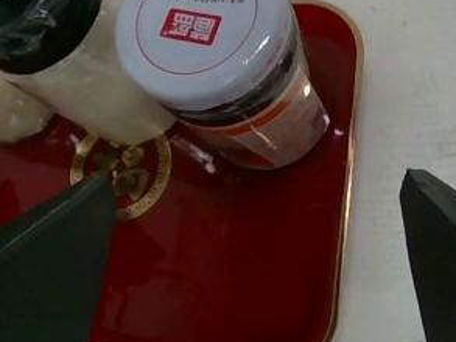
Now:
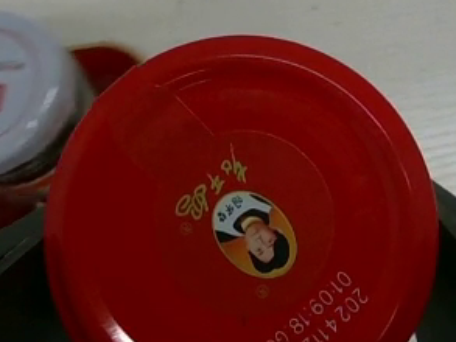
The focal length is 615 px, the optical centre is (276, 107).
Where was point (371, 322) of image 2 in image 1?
moved
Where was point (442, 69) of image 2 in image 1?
out of view
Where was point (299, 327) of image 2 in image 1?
moved
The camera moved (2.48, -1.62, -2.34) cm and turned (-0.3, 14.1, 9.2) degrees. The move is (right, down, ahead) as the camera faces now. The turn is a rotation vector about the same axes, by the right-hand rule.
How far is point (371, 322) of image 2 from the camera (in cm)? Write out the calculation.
In image 1: it moved, so can't triangulate
Estimated depth ≈ 9.3 cm
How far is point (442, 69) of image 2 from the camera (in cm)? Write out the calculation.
In image 1: out of view, so can't triangulate
Estimated depth ≈ 30.9 cm
